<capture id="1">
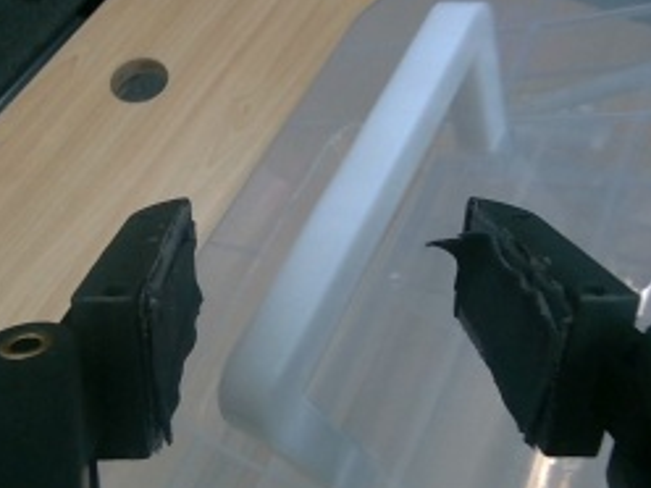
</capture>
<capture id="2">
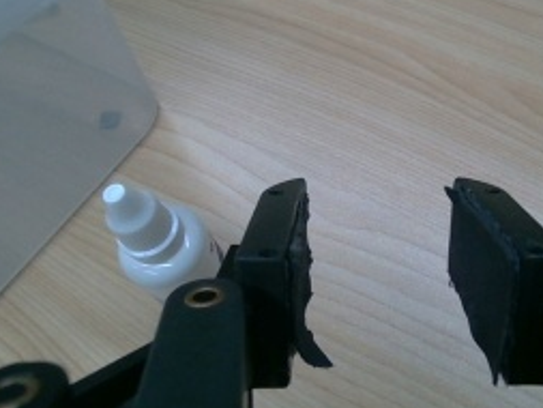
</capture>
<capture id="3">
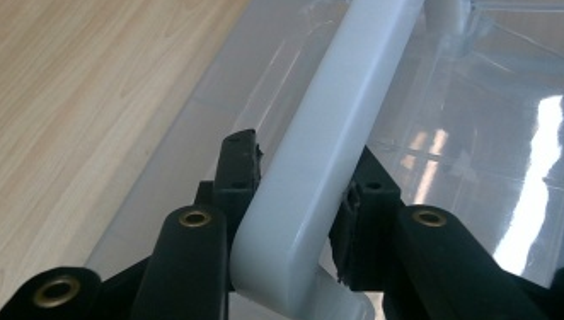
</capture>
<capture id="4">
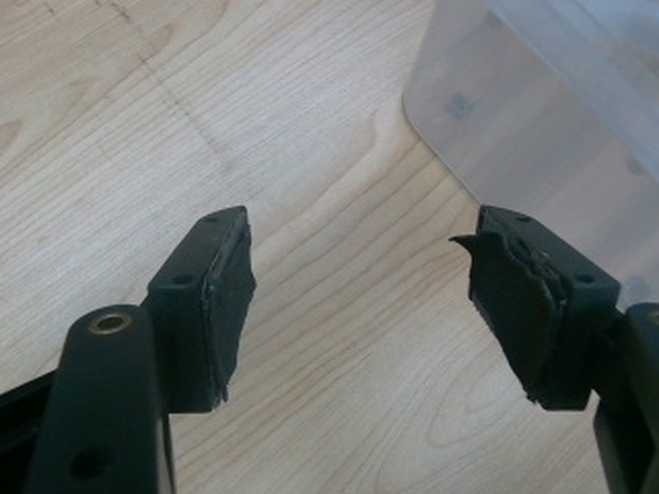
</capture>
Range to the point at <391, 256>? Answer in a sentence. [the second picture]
Its depth is about 20.2 cm.
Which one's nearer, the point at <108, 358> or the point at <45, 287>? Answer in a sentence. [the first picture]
The point at <108, 358> is closest.
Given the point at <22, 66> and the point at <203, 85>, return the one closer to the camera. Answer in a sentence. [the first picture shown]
That's the point at <203, 85>.
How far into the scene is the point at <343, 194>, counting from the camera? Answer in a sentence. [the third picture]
That's 9.3 cm.
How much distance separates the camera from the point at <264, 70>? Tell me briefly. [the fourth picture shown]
Depth: 21.6 cm.
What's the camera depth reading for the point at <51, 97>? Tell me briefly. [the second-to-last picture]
About 32.3 cm.
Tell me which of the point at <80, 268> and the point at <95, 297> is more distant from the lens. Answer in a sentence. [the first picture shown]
It's the point at <80, 268>.
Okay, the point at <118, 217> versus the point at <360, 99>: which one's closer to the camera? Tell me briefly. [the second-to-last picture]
the point at <360, 99>
